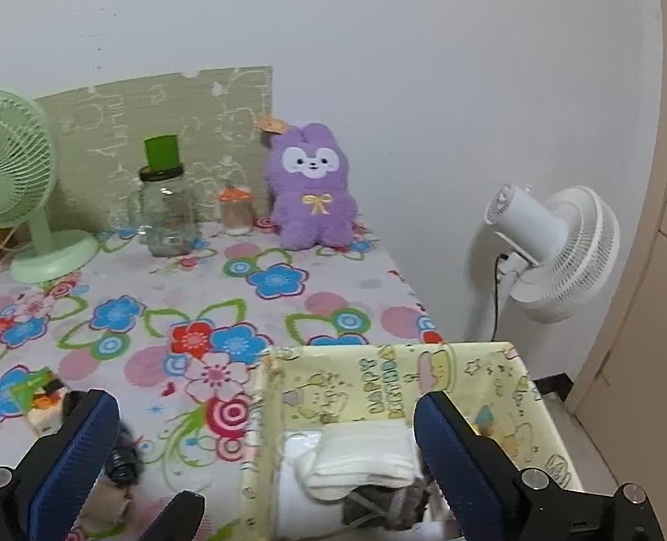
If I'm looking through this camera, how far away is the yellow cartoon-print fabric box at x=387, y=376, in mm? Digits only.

287

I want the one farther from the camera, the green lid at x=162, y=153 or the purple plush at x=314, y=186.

purple plush

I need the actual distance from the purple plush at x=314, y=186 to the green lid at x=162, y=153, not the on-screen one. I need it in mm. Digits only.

239

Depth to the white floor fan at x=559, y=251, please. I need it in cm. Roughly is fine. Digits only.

68

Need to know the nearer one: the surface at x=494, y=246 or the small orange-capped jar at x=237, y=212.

small orange-capped jar at x=237, y=212

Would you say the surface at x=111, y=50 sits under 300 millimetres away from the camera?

no

